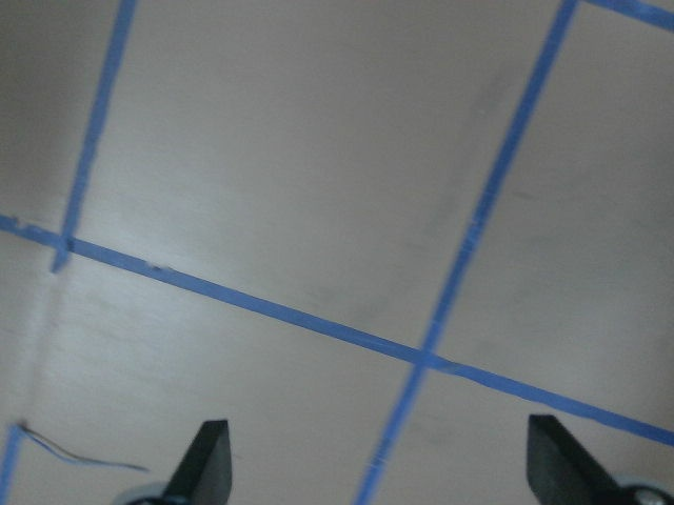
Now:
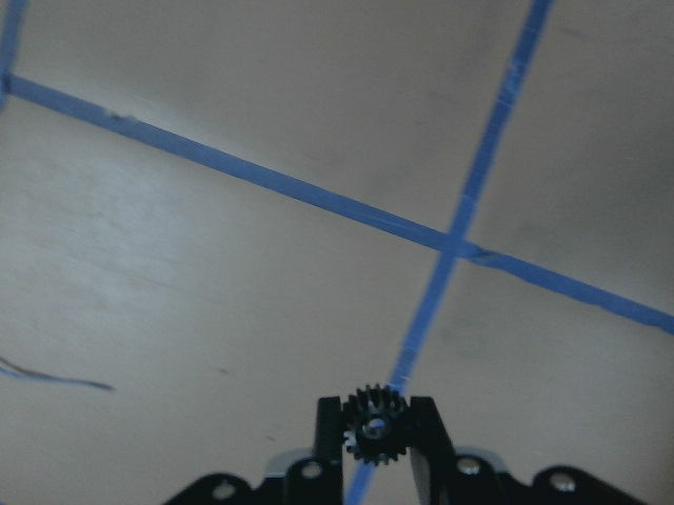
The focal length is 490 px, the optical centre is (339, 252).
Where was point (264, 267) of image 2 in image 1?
[274, 378]
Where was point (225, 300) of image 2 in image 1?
[243, 404]
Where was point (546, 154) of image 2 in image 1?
[497, 288]
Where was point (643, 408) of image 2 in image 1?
hidden
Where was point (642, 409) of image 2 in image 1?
hidden
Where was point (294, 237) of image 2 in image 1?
[297, 354]
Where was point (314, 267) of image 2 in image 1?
[313, 378]
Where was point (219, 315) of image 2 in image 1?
[238, 415]
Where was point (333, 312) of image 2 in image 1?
[329, 412]
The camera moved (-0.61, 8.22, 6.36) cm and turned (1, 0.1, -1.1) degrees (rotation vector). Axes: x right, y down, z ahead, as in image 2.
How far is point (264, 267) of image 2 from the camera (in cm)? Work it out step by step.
In image 1: (274, 378)
Lens distortion: small
Corrected for the turn = (274, 378) rotated by (-1, -0.1, 1.1) degrees = (270, 386)
Disparity in y = 386 − 267 = 119 px
Pixels from centre = 386 − 252 = 134 px
Depth = (focal length × move down − pixels from centre × move ahead) ÷ disparity = (490 × 8.22 − 134 × 6.36) ÷ 119 = (4027.8 − 852.24) ÷ 119 = 3175.56 ÷ 119 = 26.7 cm
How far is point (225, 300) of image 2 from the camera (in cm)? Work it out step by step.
In image 1: (243, 404)
Lens distortion: small
Corrected for the turn = (243, 404) rotated by (-1, -0.1, 1.1) degrees = (239, 412)
Disparity in y = 412 − 300 = 112 px
Pixels from centre = 412 − 252 = 160 px
Depth = (focal length × move down − pixels from centre × move ahead) ÷ disparity = (490 × 8.22 − 160 × 6.36) ÷ 112 = (4027.8 − 1017.6) ÷ 112 = 3010.2 ÷ 112 = 26.9 cm
